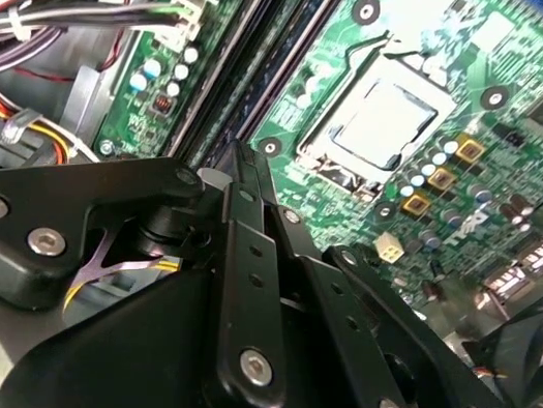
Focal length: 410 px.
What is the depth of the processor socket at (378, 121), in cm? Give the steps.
Actual span ~ 5.6 cm
Opposite edges: (346, 171), (414, 69)
Span in the image = sqrt((414 - 346)**2 + (171 - 69)**2) = 123 px
Depth = focal length * actual span / span in the image = 410 * 5.6 / 123 = 18.7 cm
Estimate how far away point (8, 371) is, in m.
0.063
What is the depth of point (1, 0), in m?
0.198
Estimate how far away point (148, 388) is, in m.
0.061
